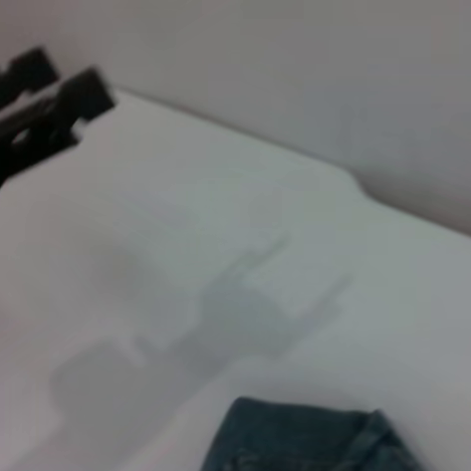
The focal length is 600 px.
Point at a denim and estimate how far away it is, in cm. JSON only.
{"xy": [265, 440], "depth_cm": 34.6}
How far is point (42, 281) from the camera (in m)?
0.500
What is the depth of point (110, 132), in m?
0.653
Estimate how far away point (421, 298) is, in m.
0.421
